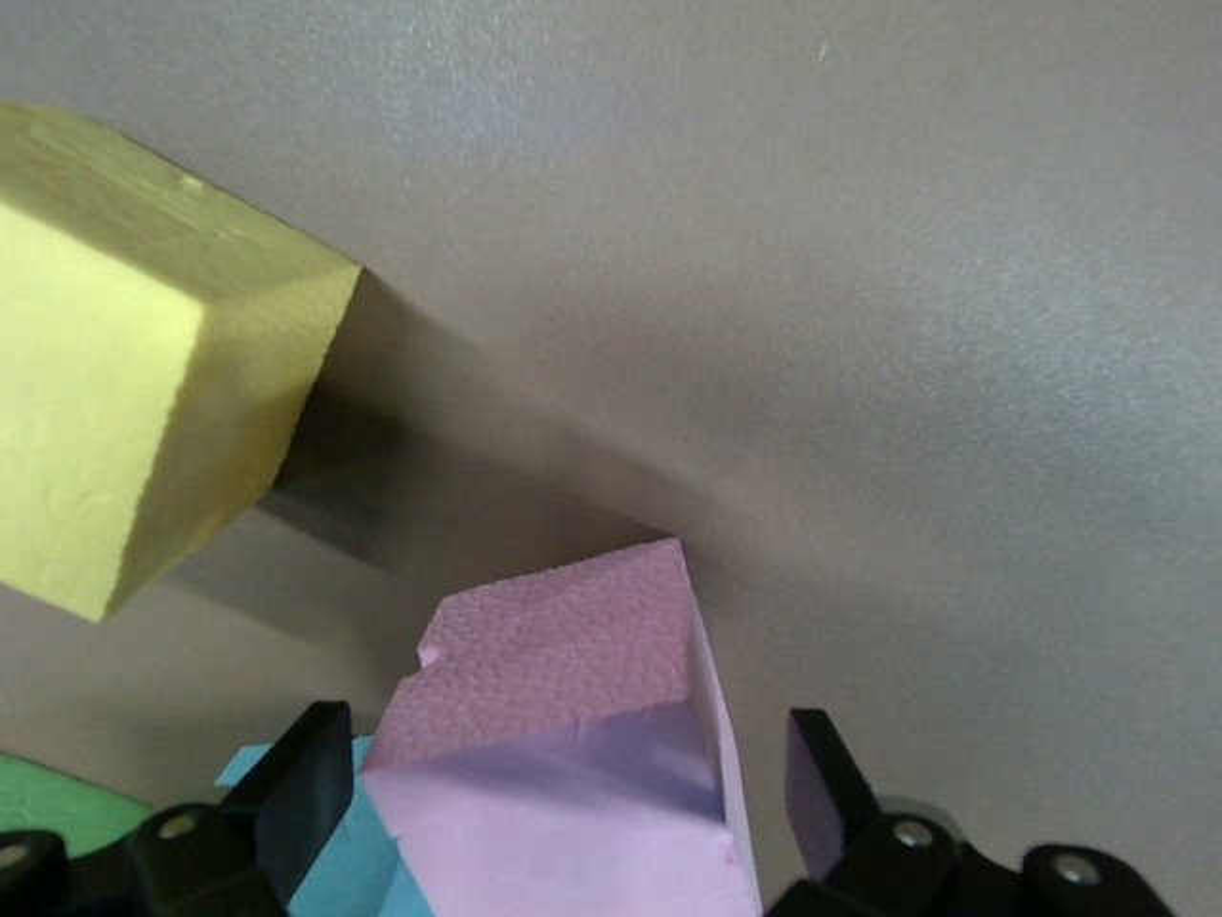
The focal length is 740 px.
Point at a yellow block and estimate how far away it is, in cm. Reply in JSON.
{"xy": [172, 316], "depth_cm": 10.1}
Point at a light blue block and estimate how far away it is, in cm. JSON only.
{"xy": [358, 877], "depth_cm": 15.5}
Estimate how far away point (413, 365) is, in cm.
16.2
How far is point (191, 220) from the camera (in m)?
0.13
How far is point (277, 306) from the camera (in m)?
0.12
